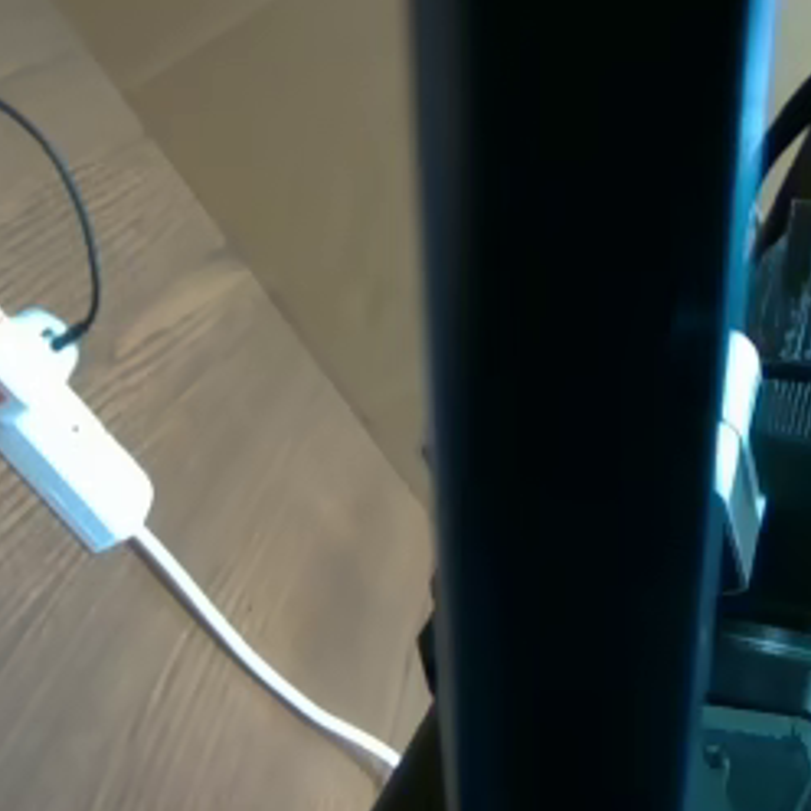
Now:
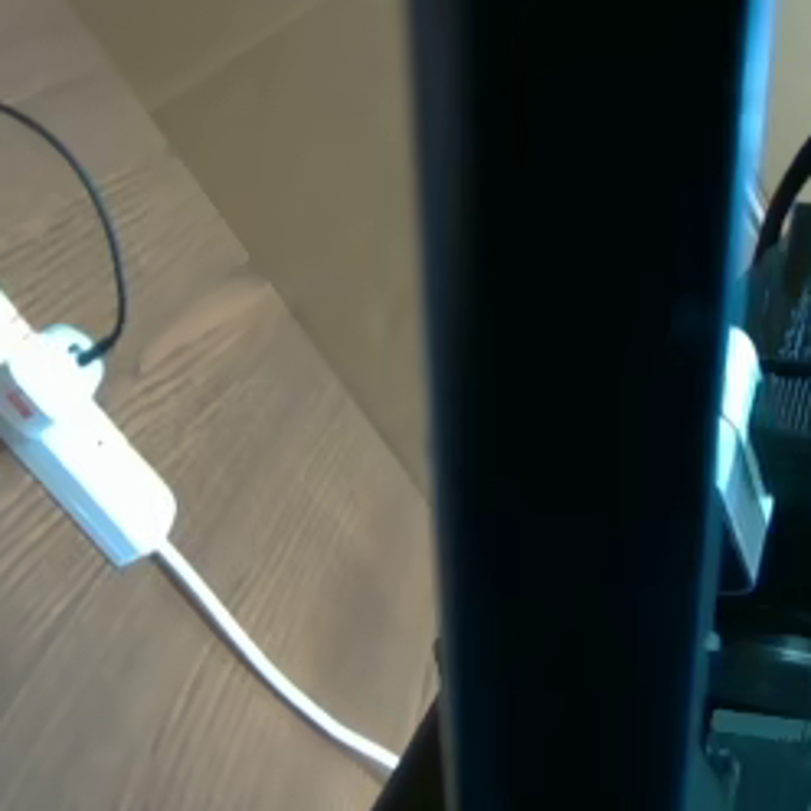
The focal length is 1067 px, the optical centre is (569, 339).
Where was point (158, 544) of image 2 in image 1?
[136, 530]
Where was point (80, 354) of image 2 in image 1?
[53, 339]
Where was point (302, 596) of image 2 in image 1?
[281, 581]
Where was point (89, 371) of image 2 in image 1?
[64, 356]
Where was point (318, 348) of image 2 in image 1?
[297, 332]
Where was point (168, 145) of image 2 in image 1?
[143, 128]
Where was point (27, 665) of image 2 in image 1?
[3, 652]
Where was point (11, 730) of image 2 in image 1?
out of view
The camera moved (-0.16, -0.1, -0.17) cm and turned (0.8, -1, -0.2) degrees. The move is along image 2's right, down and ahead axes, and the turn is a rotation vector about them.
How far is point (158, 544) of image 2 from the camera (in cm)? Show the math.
In image 1: (136, 530)
Lens distortion: small
With the camera's turn undone = (136, 530) rotated by (-0.8, 1, 0.2) degrees = (156, 543)
Shift in x = 156 - 158 = -2 px, too small to triangulate
Depth by eye ≈ 69.0 cm
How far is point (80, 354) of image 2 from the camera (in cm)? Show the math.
In image 1: (53, 339)
Lens distortion: small
With the camera's turn undone = (53, 339) rotated by (-0.8, 1, 0.2) degrees = (76, 352)
Shift in x = 76 - 80 = -4 px, too small to triangulate
Depth by eye ≈ 63.5 cm
